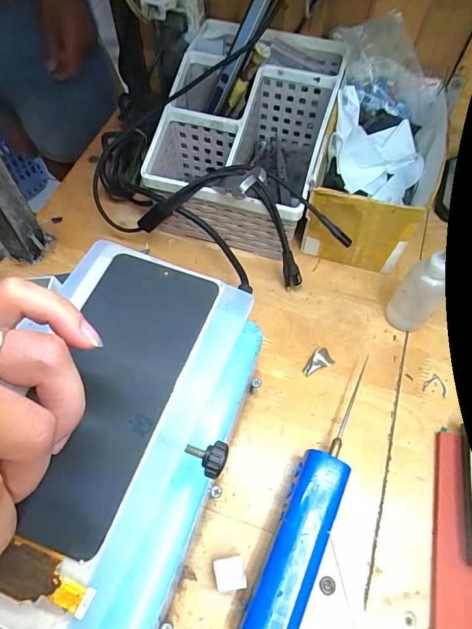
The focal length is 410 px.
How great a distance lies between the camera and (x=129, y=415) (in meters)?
0.20

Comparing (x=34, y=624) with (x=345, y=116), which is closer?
(x=34, y=624)

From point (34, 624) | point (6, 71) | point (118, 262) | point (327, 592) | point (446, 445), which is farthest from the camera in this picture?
point (6, 71)

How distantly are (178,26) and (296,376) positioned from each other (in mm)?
358

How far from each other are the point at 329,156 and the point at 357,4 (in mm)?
162

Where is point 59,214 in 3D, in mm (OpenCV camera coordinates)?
(-187, -105, 439)

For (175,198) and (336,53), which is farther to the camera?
(336,53)

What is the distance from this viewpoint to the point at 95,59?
0.66 meters

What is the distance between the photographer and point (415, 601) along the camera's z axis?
0.27 m

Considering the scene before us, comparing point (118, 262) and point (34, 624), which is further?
point (118, 262)

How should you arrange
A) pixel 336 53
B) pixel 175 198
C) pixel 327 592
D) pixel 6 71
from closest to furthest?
pixel 327 592, pixel 175 198, pixel 336 53, pixel 6 71

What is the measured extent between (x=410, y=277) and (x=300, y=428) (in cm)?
15.1

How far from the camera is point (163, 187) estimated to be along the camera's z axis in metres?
0.37

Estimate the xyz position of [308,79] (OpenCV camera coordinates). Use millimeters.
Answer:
(66, -213, 381)

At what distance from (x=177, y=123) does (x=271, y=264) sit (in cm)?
15.9

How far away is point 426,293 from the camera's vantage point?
33.4 centimetres

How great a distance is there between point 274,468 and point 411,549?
110mm

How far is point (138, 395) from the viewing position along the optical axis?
207 millimetres

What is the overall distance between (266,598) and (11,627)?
15.1 cm

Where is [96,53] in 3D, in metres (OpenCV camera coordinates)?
(-0.218, -0.405, 0.652)

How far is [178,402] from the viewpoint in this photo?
0.690 feet

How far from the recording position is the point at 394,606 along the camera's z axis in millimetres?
272

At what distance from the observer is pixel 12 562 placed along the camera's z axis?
0.17m
